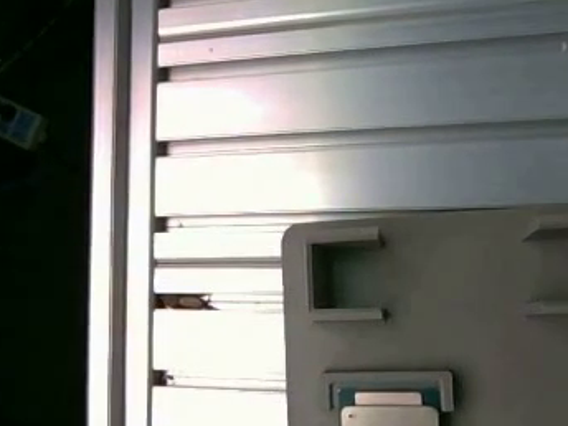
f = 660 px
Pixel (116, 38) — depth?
33.2 centimeters
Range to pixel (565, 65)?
30.1 centimeters
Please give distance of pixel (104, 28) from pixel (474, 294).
22.0 centimeters
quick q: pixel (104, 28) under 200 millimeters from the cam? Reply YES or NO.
NO
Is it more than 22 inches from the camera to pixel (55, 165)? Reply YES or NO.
YES
